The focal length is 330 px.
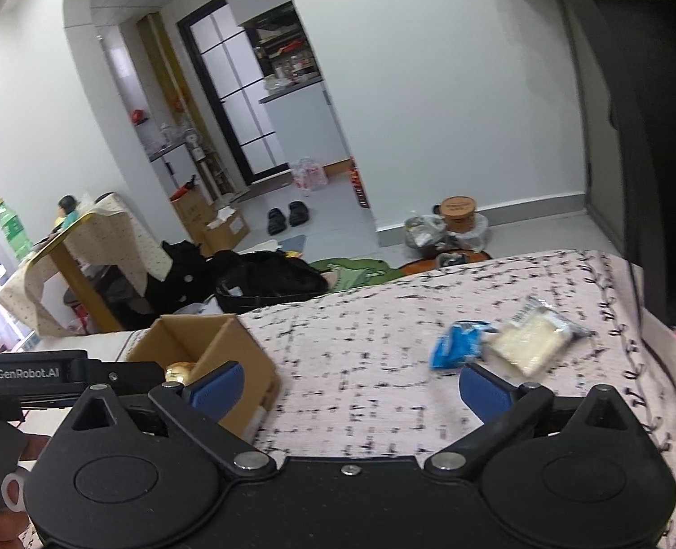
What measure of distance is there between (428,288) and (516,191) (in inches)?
43.67

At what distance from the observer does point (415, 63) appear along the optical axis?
101.7 cm

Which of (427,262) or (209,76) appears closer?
(427,262)

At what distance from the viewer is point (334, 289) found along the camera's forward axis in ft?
4.39

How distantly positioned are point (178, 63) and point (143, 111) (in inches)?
24.26

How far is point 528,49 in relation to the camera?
86.5 cm

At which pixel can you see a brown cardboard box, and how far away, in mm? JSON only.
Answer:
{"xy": [247, 347], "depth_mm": 313}

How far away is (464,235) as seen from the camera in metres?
1.19

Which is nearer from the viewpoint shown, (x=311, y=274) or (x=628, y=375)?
(x=628, y=375)

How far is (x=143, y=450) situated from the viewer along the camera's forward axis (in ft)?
0.17

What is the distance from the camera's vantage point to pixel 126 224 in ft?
3.15

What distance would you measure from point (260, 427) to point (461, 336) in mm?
219

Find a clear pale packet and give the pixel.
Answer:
[532,342]

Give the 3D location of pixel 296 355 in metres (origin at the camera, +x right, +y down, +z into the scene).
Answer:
(-0.049, 0.094, 0.385)

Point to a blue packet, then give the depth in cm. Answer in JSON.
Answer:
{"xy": [458, 344], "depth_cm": 25.9}

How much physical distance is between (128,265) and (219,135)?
2.27 meters

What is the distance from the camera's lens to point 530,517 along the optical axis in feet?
0.12

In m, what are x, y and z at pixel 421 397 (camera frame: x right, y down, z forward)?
(0.074, 0.108, 0.276)

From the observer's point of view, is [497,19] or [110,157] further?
[110,157]

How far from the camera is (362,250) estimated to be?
151.8cm
